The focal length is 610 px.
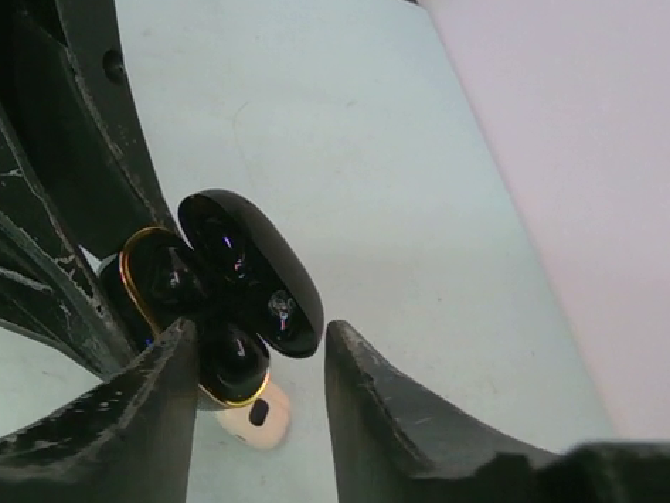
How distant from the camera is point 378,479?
0.079 metres

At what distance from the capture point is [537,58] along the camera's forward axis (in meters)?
0.770

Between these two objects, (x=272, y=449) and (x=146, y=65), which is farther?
(x=146, y=65)

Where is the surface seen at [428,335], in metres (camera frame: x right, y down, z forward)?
(0.084, 0.077, 0.574)

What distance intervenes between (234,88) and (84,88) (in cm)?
42.3

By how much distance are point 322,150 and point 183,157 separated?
159mm

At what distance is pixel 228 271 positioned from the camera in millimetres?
156

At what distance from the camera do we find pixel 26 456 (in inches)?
2.64

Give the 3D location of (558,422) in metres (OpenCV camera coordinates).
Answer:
(0.222, 0.172, 0.638)

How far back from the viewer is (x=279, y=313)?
0.515ft

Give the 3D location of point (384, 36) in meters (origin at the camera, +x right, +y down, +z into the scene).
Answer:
(0.059, -0.268, 0.776)

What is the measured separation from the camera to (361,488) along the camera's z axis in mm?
93

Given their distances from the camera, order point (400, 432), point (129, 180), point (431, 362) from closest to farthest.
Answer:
point (400, 432) → point (129, 180) → point (431, 362)

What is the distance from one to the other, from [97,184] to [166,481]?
9.6 centimetres

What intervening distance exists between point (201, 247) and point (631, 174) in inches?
25.30

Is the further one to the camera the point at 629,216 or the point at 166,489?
the point at 629,216

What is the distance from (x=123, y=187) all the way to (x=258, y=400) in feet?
0.862

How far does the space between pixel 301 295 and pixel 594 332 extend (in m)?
0.642

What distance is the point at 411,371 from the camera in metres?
0.537

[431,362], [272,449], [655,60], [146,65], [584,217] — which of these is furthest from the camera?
[584,217]

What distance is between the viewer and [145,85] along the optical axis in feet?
1.604

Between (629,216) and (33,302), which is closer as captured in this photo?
(33,302)

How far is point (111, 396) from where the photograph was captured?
0.093 meters
